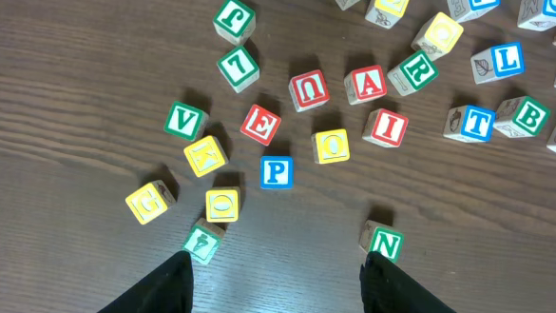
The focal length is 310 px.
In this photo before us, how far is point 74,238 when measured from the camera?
314 mm

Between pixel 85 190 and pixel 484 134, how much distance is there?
40.4cm

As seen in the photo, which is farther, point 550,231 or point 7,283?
point 550,231

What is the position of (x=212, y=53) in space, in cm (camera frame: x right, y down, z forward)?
(-6.8, -10.6, 31.8)

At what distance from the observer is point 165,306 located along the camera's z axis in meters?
0.074

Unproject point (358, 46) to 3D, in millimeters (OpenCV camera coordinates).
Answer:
(84, -115, 324)

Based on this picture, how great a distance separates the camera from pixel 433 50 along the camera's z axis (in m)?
0.307

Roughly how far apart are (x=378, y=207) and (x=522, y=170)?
163 mm

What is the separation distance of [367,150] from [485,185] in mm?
135

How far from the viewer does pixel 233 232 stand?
1.053 ft

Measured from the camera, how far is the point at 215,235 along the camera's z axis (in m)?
0.292

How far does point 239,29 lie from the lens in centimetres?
28.9

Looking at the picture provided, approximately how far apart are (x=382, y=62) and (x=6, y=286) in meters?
0.455

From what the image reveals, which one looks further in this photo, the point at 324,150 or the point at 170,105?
the point at 170,105

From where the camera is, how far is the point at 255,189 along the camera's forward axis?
321 mm

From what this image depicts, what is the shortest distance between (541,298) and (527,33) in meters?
0.287

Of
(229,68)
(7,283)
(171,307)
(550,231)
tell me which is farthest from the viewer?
(550,231)

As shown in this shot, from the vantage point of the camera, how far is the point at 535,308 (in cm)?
33.6

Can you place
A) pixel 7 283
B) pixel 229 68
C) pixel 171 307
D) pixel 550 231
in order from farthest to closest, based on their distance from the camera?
pixel 550 231, pixel 7 283, pixel 229 68, pixel 171 307

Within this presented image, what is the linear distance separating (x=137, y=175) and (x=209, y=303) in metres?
0.154

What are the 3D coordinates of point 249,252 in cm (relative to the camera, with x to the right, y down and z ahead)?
(-3.0, 10.1, 32.2)

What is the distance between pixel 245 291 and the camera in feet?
1.057
